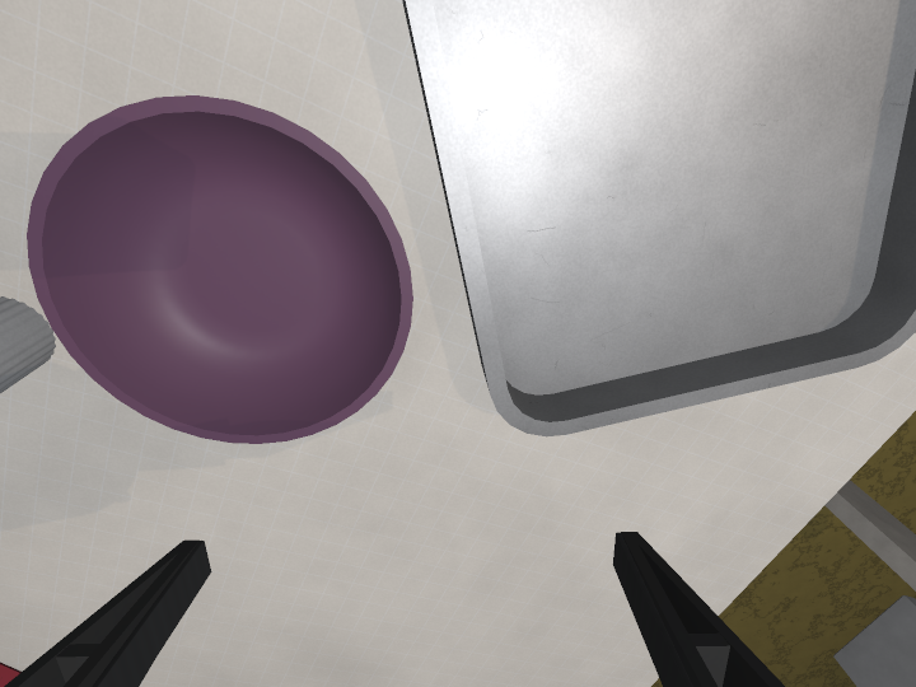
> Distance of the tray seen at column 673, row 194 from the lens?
13.6 cm
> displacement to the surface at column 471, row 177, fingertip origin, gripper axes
1.2 cm right, 6.4 cm up, 6.8 cm forward
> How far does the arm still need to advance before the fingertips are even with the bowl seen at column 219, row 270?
6.4 cm
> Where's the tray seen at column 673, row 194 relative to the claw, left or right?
Right
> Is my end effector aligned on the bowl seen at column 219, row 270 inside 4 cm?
Nope
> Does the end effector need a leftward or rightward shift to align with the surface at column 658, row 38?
Right
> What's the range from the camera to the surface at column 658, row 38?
11.9 cm
